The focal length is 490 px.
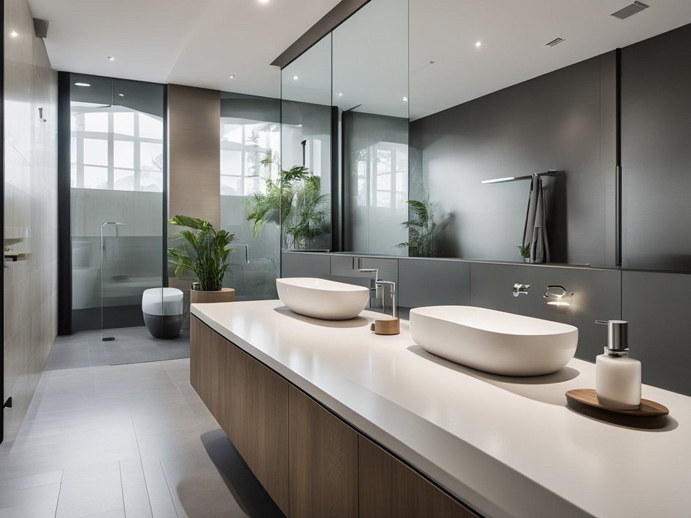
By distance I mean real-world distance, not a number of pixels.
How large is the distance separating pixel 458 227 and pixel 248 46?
2.47 meters

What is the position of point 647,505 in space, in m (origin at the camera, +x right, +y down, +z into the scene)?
(0.38, 0.31, 0.63)

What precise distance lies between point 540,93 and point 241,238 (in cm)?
329

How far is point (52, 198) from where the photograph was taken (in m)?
4.96

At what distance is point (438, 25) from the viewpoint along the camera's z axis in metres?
3.25

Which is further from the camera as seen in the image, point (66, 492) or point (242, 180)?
point (242, 180)

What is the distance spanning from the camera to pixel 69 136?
5.38m

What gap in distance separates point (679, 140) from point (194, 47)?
12.3ft

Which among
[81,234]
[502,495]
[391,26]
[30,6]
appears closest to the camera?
[502,495]

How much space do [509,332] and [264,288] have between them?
13.3 feet

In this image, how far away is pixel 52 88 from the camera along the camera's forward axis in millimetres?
4849

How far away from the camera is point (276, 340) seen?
1748 mm

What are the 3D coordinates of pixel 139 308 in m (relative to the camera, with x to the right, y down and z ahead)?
(-2.21, 0.53, 5.22)

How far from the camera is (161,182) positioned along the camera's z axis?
5195 millimetres

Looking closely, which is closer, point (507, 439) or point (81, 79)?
point (507, 439)

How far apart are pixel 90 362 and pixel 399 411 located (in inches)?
169

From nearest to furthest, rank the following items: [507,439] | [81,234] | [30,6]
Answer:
[507,439], [30,6], [81,234]

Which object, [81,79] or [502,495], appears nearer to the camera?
[502,495]

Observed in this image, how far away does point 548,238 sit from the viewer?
388 centimetres

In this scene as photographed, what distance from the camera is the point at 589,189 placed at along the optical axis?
11.9 ft

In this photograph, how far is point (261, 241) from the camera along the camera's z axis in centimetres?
538

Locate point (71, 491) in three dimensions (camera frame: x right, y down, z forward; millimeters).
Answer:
(-1229, 1046, 2176)

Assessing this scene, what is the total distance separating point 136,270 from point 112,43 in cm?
220
